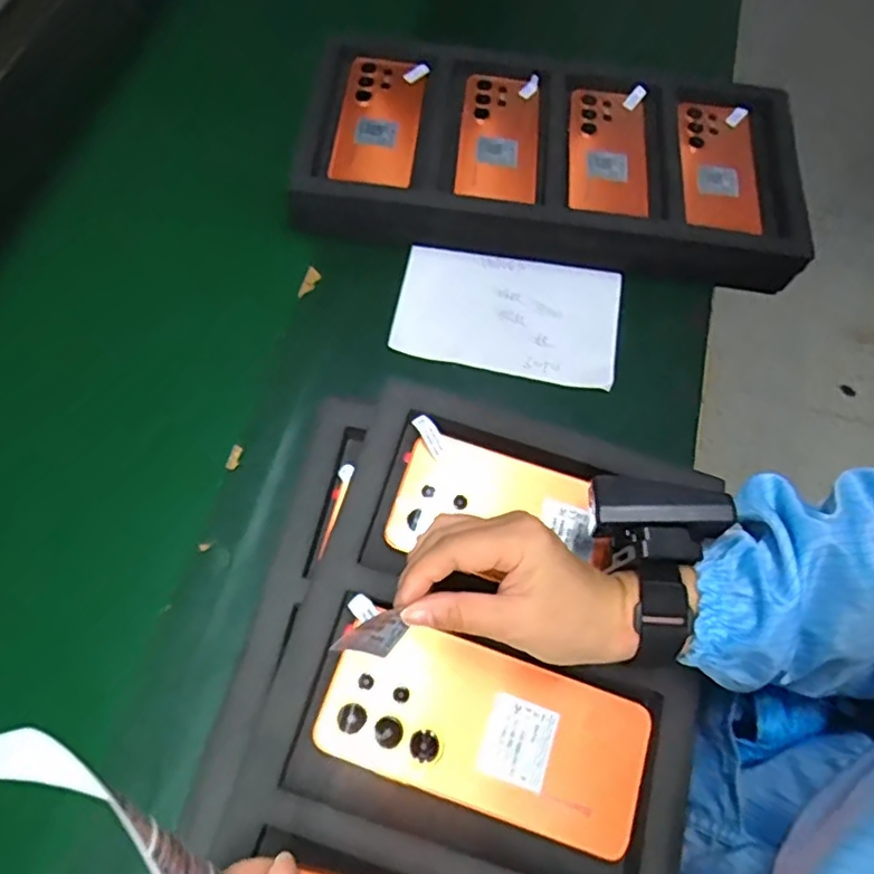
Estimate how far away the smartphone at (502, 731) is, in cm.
34.8
